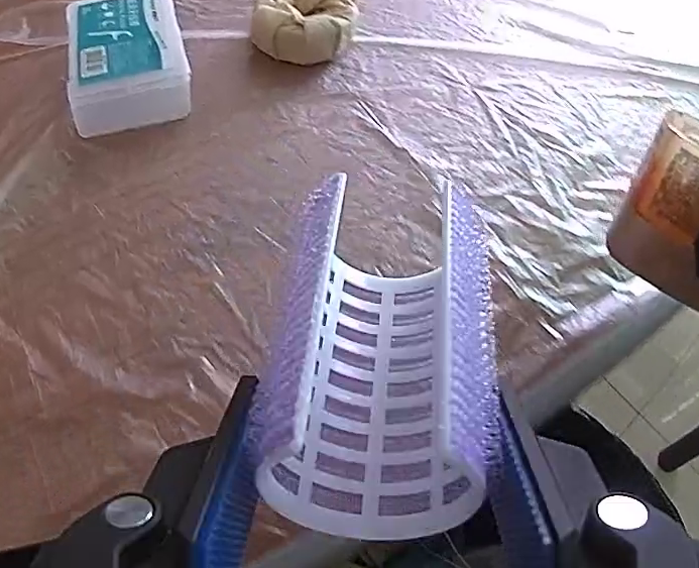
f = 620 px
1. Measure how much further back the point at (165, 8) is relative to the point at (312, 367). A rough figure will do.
17cm
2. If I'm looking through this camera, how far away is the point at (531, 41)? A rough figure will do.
34cm
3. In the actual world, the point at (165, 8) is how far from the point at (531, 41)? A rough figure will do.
21cm
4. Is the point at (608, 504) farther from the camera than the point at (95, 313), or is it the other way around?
The point at (95, 313)
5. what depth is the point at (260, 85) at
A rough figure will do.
28cm
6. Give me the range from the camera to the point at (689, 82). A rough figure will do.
34cm
